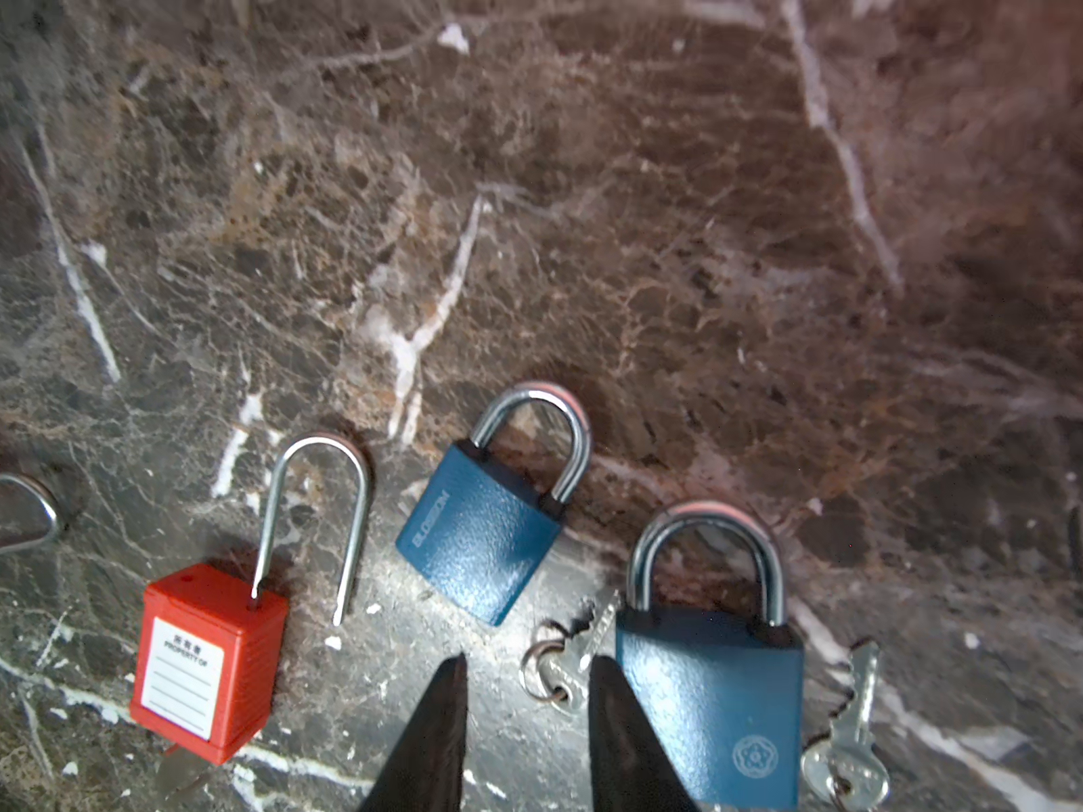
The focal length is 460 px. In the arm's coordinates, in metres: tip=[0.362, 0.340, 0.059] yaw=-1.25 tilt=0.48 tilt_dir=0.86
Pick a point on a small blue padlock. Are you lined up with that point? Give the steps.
Small blue padlock: pixel (476, 536)
Where the gripper would land: (554, 592)
Gap right in the image ≈ -0.018 m
Gap up in the image ≈ 0.019 m
Image right, in the arm's axes = (cos(yaw), sin(yaw)) = (cos(-1.25), sin(-1.25)) = (0.315, -0.949)
Image up, in the arm's axes = (-sin(yaw), cos(yaw)) = (0.949, 0.315)
Move = gap right · image right + gap up · image up = -0.018 · (0.315, -0.949) + 0.019 · (0.949, 0.315) = (0.012, 0.023) m
Goal = tip + move = (0.362, 0.340) + (0.012, 0.023) = (0.374, 0.363) m
Distance to move = √(0.012² + 0.023²) = 0.026 m
Lined up (within 0.02 m)? 0.026 ≥ 0.02, so no
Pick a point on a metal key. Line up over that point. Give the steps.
Metal key: pixel (842, 768)
Where the gripper would land: (554, 592)
Gap right in the image ≈ 0.078 m
Gap up in the image ≈ -0.036 m
Image right, in the arm's axes = (cos(yaw), sin(yaw)) = (cos(-1.25), sin(-1.25)) = (0.315, -0.949)
Image up, in the arm's axes = (-sin(yaw), cos(yaw)) = (0.949, 0.315)
Move = gap right · image right + gap up · image up = 0.078 · (0.315, -0.949) + (-0.036) · (0.949, 0.315) = (-0.010, -0.085) m
Goal = tip + move = (0.362, 0.340) + (-0.010, -0.085) = (0.352, 0.255) m
Distance to move = √((-0.010)² + (-0.085)²) = 0.086 m
Lined up already (within 0.02 m)? 0.086 ≥ 0.02, so no
